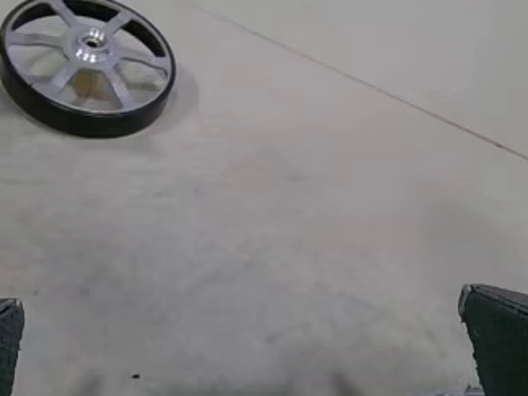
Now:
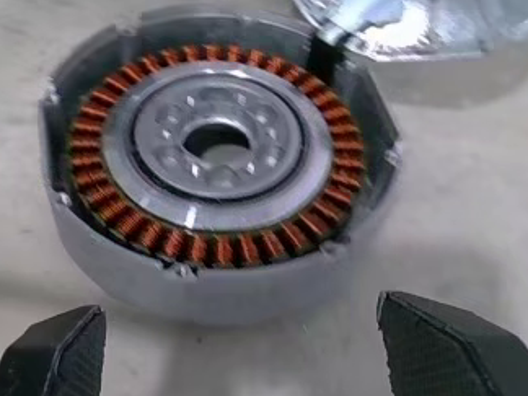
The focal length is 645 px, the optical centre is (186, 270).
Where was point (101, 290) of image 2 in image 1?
out of view
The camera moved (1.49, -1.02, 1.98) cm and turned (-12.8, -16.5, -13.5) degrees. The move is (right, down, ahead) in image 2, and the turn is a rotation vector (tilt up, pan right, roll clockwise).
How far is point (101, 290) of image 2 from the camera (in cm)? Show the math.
Match in image 1: out of view, so can't triangulate
Depth by eye ≈ 14.4 cm
